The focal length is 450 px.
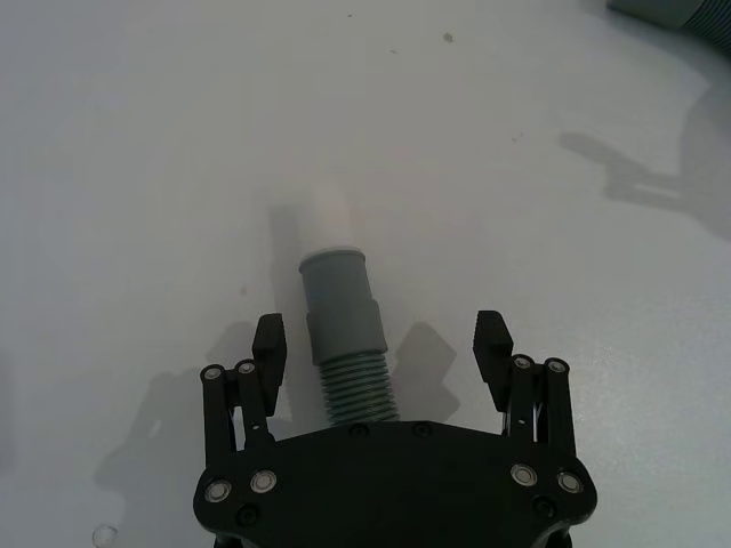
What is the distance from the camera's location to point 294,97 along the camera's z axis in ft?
0.73

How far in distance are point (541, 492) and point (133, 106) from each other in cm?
22.9

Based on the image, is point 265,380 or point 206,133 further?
point 206,133

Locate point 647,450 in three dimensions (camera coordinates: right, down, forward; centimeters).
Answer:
(12.0, 7.4, 18.9)

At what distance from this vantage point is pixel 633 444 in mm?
189

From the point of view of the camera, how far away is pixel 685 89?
0.25m

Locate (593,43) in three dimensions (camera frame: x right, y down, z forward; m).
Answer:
(0.129, -0.130, 0.250)

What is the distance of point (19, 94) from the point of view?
21.1cm

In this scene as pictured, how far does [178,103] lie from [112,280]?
9.1cm

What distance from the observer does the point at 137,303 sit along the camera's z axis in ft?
0.62

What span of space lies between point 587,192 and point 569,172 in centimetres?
1.3

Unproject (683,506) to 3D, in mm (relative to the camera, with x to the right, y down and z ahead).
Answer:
(132, 95, 184)

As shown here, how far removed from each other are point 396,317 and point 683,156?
177mm

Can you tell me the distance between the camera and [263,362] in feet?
0.50

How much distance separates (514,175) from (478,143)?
0.02m

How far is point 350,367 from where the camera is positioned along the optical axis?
16.3 centimetres

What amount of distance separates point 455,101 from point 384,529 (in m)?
0.20

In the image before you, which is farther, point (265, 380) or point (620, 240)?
point (620, 240)

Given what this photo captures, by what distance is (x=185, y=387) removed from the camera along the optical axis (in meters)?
0.18

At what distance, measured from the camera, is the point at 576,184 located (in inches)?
8.75
